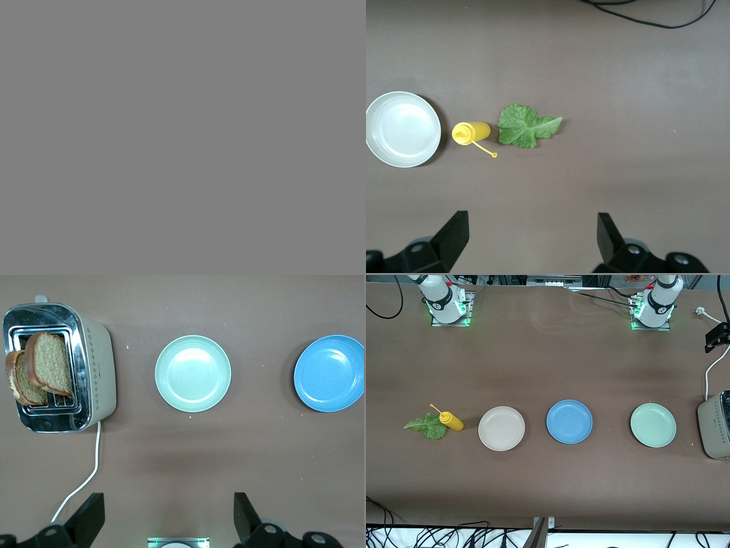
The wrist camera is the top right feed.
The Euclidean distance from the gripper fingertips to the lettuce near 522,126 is 421 millimetres.
